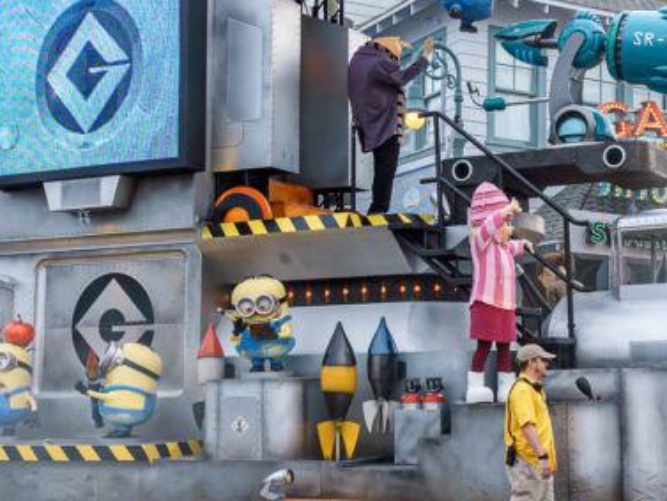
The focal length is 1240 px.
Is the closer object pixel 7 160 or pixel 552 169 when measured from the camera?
pixel 552 169

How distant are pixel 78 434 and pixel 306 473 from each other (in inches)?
123

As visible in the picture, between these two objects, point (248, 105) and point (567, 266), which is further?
point (248, 105)

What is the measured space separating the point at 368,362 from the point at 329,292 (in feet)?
4.04

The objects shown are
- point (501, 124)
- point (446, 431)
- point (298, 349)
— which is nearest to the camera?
point (446, 431)

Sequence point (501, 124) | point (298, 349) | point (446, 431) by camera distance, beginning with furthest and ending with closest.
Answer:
point (501, 124), point (298, 349), point (446, 431)

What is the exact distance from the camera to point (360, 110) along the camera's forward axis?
11064mm

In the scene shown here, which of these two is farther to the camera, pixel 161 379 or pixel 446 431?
pixel 161 379

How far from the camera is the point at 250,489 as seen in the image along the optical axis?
33.7ft

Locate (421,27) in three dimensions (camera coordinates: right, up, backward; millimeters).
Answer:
(2054, 5170, -28433)

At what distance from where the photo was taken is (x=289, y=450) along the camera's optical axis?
33.6 feet

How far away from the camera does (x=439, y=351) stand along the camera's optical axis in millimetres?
10322

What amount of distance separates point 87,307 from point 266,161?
2433 mm

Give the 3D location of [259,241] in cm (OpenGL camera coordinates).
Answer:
(-65, 8, -1118)

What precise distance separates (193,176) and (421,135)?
16.6 m

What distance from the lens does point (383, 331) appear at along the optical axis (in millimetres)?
10338

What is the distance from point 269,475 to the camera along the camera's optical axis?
33.2ft

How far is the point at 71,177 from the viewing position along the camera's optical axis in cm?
1215

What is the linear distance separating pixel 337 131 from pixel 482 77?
15.3 metres

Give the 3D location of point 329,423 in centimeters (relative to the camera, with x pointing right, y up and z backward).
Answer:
(-2, -144, -1043)

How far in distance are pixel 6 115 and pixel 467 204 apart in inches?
192

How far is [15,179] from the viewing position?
12.6m

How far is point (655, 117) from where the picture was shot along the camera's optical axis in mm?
28253
